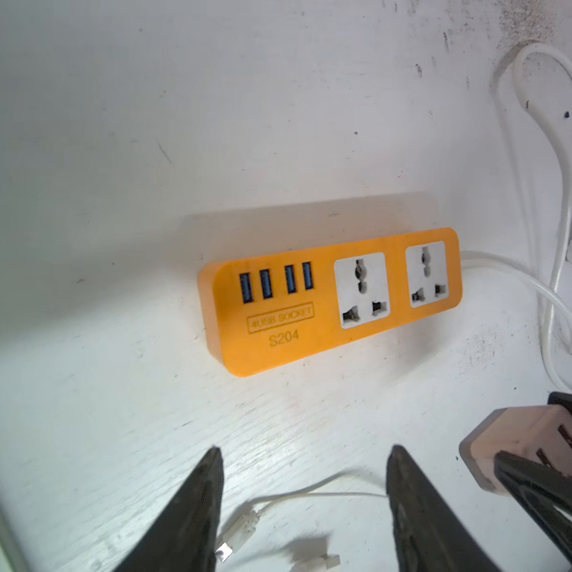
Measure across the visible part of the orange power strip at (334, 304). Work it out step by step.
Actual size ~ 4.7 cm
Opposite edges: (326, 246), (340, 344)
Size in the image = sqrt((340 - 326)**2 + (344 - 246)**2) = 99 px
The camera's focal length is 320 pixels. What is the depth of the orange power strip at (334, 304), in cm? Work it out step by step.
Depth = focal length * actual size / size in the image = 320 * 4.7 / 99 = 15.2 cm
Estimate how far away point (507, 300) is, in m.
0.283
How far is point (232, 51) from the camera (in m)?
0.167
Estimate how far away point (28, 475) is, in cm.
13.1
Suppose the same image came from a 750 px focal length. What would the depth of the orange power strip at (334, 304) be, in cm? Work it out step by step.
Depth = focal length * actual size / size in the image = 750 * 4.7 / 99 = 35.6 cm
